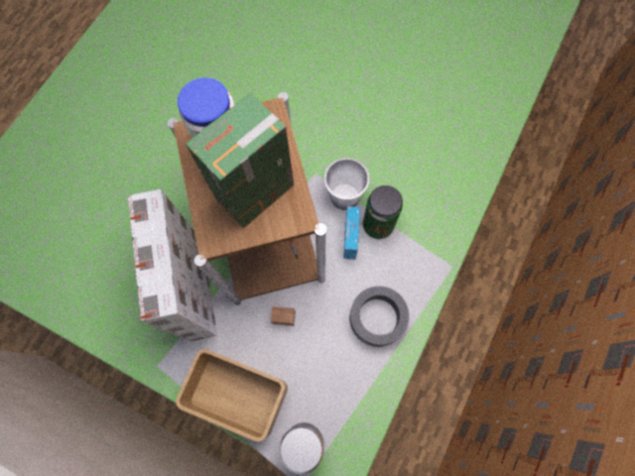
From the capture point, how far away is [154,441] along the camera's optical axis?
139.5 centimetres

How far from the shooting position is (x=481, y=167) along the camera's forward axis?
1.080 metres

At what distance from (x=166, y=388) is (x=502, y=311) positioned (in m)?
1.211

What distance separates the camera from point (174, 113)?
1132 mm

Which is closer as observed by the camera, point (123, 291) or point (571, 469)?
point (571, 469)

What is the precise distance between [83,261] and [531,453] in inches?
39.37

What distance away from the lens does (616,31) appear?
2.068 meters

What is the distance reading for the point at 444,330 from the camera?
1.699m

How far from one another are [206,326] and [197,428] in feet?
2.879

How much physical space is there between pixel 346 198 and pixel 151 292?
1.357 ft

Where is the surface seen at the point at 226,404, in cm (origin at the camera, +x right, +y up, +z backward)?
(-17.2, -31.5, -93.3)

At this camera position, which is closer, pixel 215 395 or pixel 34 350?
pixel 215 395

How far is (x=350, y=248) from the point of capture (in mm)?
951

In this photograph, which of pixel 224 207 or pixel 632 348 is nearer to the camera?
pixel 224 207

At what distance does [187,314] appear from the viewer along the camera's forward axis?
0.764m

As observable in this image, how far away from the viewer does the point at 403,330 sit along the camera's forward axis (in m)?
0.926

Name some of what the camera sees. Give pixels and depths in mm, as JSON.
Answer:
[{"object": "bin", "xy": [232, 395], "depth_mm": 938}, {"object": "box", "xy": [169, 269], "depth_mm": 728}]

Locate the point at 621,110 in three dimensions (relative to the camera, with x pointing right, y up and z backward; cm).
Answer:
(93.2, 39.1, -151.0)
